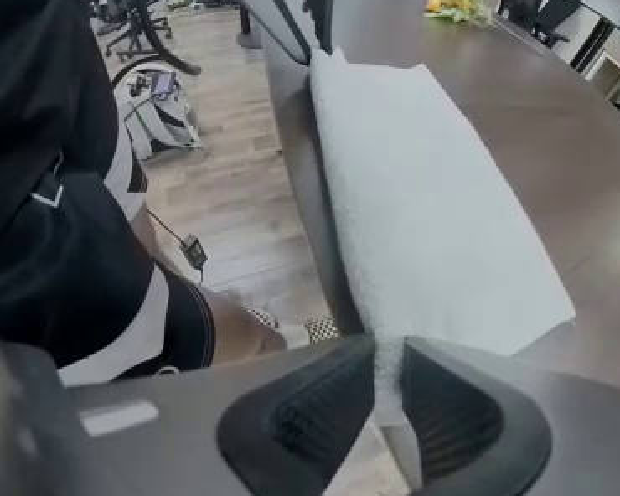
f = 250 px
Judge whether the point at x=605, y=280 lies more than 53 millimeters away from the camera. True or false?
True.
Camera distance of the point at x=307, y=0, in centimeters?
About 17.6 centimeters.
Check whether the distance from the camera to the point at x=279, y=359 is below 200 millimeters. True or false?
True.
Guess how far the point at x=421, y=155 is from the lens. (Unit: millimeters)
About 158 millimeters.
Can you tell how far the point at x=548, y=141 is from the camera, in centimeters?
About 18.8 centimeters.
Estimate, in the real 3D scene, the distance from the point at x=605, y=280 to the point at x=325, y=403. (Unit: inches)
About 9.2 inches.
